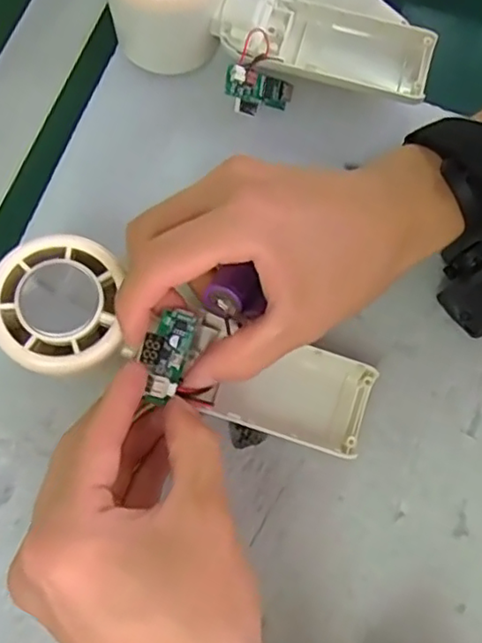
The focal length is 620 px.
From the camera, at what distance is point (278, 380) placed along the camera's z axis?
281 mm

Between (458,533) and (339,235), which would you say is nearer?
(339,235)

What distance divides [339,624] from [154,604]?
113 mm

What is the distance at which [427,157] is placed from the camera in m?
0.259

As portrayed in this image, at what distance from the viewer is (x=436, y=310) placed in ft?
0.970

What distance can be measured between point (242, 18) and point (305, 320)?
162 millimetres

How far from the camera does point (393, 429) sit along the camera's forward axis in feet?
0.936

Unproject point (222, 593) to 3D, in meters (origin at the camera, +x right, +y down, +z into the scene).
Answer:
(-0.006, 0.087, 0.200)

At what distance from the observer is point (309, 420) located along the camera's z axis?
0.282 metres

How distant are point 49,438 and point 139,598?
0.119 meters

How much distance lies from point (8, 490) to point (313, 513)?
13.9cm

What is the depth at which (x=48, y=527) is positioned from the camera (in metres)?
0.194

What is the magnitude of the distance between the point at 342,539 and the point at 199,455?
9.4 cm

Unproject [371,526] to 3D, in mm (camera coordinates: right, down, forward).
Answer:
(59, 92, 277)

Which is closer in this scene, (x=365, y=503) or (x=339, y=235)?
(x=339, y=235)

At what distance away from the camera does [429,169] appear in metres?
0.254

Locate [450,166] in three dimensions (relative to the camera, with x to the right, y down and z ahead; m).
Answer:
(0.086, -0.064, 0.246)

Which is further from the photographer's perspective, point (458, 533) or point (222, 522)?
point (458, 533)

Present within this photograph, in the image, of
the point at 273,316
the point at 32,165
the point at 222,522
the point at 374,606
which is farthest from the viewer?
the point at 32,165

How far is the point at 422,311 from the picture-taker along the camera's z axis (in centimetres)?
29.8

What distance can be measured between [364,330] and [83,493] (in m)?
0.154

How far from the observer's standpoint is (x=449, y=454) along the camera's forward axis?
0.282 metres

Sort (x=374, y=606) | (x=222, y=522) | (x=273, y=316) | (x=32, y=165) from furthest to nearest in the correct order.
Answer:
(x=32, y=165)
(x=374, y=606)
(x=273, y=316)
(x=222, y=522)
